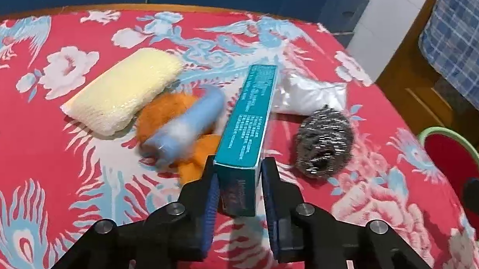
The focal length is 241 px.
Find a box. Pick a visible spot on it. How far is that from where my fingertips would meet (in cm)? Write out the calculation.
Where the fingertips would meet: at (243, 163), depth ≈ 13.1 cm
Box: at (248, 134), depth ≈ 11.4 cm
Forward = object depth - fingertip depth = 11.4 - 13.1 = -1.7 cm
Right of the fingertips ≈ 0.3 cm
Down from the fingertips ≈ -1.9 cm
Total distance = √(forward² + right² + down²) = √((-1.7)² + 0.3² + (-1.9)²) = 2.6 cm
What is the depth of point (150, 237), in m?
0.061
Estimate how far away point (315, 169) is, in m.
0.152
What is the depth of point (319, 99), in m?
0.197
